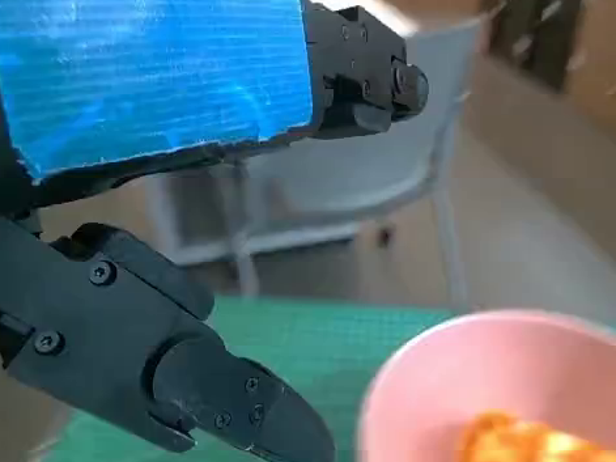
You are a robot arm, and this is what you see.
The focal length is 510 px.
The spot at pixel (188,233) sits 1.59 m from the camera.
Comparing the bowl seen at (548,390) and the spot at pixel (395,302), the more distant object is the spot at pixel (395,302).
Between the spot at pixel (506,138) and the spot at pixel (542,278), the one that comes first in depth is the spot at pixel (542,278).
Between the bowl seen at (548,390) and the spot at pixel (589,316), the distance is 1.15 m.
Between the spot at pixel (188,233) and the spot at pixel (395,302), the distance is 0.66 m.
The distance between the lens and the spot at pixel (570,365) is 0.33 m.
